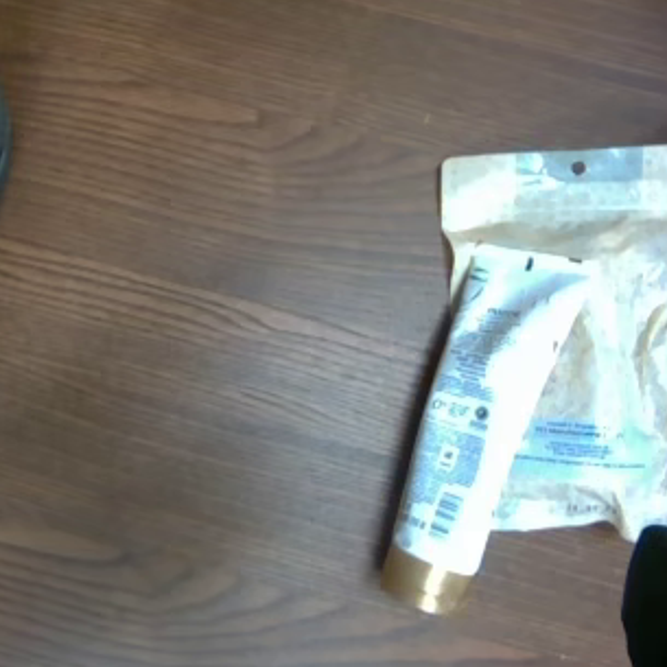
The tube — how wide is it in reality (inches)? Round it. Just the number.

2

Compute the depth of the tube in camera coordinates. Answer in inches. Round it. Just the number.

16

